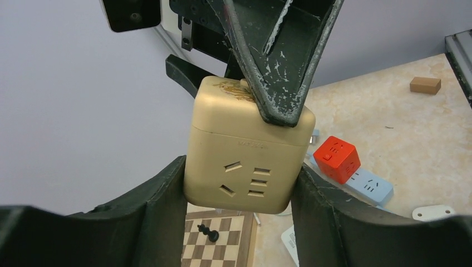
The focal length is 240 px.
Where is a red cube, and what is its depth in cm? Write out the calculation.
Location: (337, 157)
Endpoints: (322, 144), (353, 173)
Span in the image = sqrt((353 - 322)**2 + (173 - 144)**2) = 42 px
True span ~ 8.1 cm
Depth = focal length * true span / span in the image = 240 * 8.1 / 42 = 46.3 cm
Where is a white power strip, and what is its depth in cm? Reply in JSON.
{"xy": [287, 236], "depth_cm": 45.6}
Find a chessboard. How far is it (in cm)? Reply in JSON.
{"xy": [230, 252], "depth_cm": 50.3}
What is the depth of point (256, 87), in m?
0.102
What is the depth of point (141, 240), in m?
0.066
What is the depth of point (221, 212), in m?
0.584
